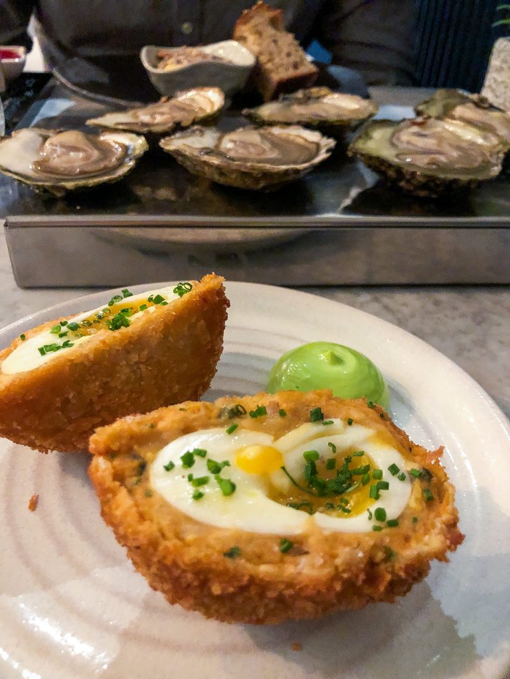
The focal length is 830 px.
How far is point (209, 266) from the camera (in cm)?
33.7
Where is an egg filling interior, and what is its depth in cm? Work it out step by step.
Position in the image: (285, 478)
Edges: (150, 476), (409, 480)
Apparent span = √((409 - 150)² + (480 - 476)²) = 259 px
Actual span ≈ 6.2 cm
Distance = focal length · actual span / apparent span = 830 · 6.2 / 259 = 19.9 cm
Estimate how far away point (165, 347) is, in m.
0.24
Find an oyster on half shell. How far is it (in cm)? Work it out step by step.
Position in the image: (250, 153)
Edges: (160, 145), (329, 154)
Apparent span = √((329 - 160)² + (154 - 145)²) = 169 px
Actual span ≈ 7.2 cm
Distance = focal length · actual span / apparent span = 830 · 7.2 / 169 = 35.4 cm
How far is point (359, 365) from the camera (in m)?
0.26
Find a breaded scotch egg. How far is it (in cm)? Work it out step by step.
Position in the image: (274, 504)
Edges: (94, 485), (456, 520)
Apparent span = √((456 - 94)² + (520 - 485)²) = 364 px
Actual span ≈ 8.4 cm
Distance = focal length · actual span / apparent span = 830 · 8.4 / 364 = 19.2 cm
